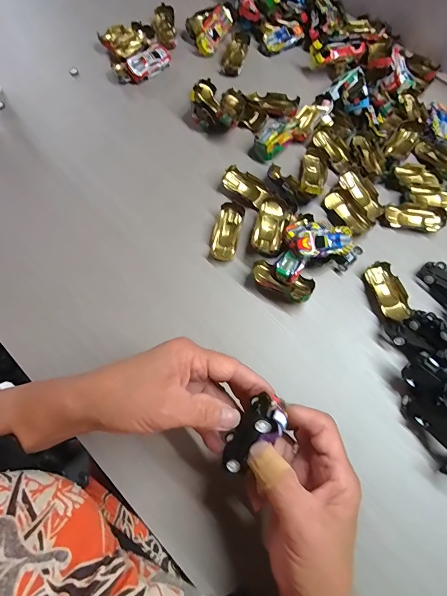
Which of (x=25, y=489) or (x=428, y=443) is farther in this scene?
(x=428, y=443)

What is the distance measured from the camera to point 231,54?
457 mm

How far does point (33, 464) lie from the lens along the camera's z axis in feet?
0.812

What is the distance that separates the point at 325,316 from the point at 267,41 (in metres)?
0.381

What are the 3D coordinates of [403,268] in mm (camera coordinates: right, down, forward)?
(197, -32, 364)

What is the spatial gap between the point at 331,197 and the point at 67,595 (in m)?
0.397

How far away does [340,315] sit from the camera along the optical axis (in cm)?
34.6

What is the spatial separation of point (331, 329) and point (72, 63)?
47.9 cm

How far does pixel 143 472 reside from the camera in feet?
0.975

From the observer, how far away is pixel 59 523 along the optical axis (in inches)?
8.05

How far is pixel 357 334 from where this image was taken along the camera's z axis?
340 mm

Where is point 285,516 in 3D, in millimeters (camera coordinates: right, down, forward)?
(38, 134, 205)

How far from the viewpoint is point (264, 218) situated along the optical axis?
1.180 ft

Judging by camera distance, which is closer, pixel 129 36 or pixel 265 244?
pixel 265 244

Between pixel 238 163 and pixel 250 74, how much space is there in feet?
0.504

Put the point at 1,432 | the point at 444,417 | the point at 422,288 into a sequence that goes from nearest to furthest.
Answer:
the point at 1,432, the point at 444,417, the point at 422,288

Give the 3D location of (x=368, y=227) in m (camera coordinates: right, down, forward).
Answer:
(0.157, -0.076, 0.362)

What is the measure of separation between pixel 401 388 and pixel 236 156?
0.311 meters

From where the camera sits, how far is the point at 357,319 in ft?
1.133

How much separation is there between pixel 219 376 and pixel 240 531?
14.7 centimetres

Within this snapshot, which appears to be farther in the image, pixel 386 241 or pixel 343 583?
pixel 386 241

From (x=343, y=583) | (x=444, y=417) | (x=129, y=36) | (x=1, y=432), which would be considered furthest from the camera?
(x=129, y=36)

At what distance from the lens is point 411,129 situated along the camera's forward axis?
407mm
